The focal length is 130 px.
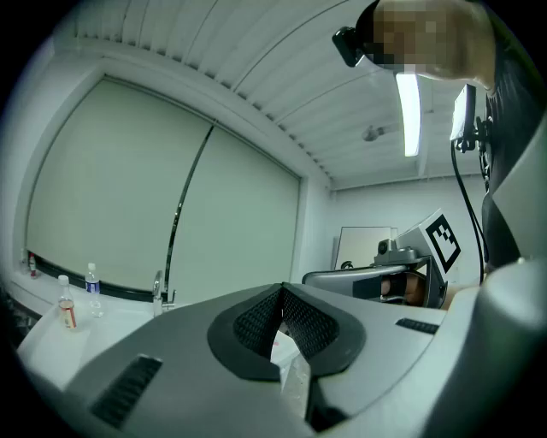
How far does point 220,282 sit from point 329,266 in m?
2.254

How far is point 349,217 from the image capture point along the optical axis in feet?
8.748

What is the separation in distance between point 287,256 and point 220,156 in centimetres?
187.1

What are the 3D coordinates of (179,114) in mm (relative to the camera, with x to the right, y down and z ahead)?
(-1171, -1256, 1069)

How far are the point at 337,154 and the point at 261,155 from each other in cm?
141.4

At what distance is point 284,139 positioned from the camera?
192.7cm

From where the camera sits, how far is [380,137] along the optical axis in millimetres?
1486

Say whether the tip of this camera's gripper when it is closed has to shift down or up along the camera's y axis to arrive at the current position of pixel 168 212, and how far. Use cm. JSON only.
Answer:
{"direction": "up", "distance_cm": 11.7}

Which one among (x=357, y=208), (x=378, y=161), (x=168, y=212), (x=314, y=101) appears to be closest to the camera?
(x=168, y=212)

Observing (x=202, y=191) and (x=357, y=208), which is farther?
(x=357, y=208)

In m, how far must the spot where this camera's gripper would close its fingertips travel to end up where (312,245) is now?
2.457

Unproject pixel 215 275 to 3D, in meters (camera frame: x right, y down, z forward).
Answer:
(-0.732, 0.667, 1.374)

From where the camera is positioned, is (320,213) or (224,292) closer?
(224,292)

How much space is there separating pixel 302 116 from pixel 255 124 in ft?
2.197

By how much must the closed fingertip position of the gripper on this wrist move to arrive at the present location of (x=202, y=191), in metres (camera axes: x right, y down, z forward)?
(-0.865, -0.368, 1.218)

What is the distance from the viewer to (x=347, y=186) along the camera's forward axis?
276.2 cm

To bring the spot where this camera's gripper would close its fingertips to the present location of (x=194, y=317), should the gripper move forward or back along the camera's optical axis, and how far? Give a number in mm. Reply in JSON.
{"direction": "back", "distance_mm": 53}

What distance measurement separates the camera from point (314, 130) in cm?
175.9

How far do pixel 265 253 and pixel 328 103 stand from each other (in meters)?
2.264

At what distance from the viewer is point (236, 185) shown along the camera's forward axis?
1.632m

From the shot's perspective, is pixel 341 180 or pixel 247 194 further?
pixel 341 180

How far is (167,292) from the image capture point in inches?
39.12

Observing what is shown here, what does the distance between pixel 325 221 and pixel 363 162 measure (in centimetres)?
148.9

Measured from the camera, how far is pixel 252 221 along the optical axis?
5.835 feet

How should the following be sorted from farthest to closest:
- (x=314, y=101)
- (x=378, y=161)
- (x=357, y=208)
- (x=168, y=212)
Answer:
(x=357, y=208) → (x=378, y=161) → (x=314, y=101) → (x=168, y=212)

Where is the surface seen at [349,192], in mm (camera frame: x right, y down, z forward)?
(1732, -643, 2829)

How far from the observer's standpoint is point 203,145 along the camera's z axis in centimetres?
132.5
